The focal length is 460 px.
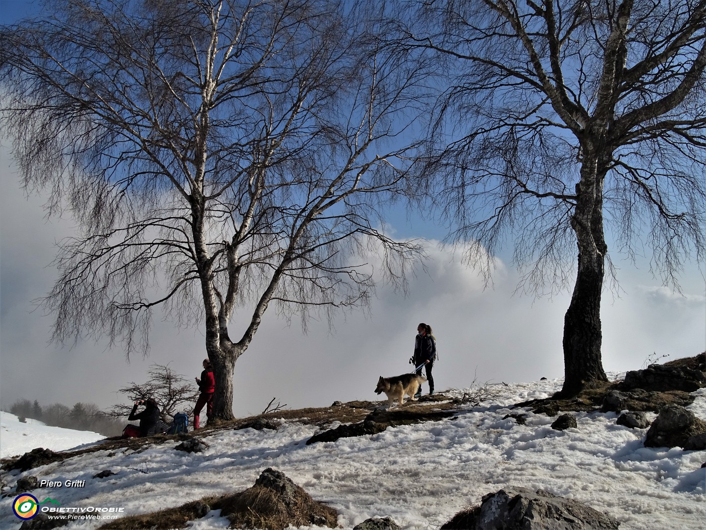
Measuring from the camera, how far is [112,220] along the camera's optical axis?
953 cm

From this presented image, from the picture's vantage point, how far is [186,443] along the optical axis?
6.76m

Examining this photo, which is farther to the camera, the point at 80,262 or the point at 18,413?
the point at 18,413

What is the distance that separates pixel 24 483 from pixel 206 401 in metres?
4.91

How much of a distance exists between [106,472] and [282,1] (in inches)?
394

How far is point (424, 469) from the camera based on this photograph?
16.3 feet

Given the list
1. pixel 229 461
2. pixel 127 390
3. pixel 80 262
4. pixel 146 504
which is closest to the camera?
pixel 146 504

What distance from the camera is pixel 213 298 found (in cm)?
1018

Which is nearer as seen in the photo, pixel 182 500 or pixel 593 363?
pixel 182 500

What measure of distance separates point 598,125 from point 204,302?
8219 millimetres

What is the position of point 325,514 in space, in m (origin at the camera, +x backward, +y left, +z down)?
(-3.91, 0.24, 2.10)

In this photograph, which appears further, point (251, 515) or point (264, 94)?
point (264, 94)

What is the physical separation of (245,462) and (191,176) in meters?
6.18

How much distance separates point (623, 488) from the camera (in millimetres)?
3941

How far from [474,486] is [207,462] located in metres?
3.64

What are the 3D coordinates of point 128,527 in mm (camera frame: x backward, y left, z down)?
(-3951, 1920, 2239)

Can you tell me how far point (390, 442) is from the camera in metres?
6.18

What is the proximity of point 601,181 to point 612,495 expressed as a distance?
21.3 ft

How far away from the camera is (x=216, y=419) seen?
956cm

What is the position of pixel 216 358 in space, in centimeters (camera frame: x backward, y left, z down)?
(-998, 295, 201)

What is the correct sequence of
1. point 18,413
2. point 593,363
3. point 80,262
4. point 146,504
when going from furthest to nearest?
point 18,413 → point 80,262 → point 593,363 → point 146,504

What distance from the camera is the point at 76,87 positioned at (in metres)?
8.88

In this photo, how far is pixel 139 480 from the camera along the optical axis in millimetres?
5570
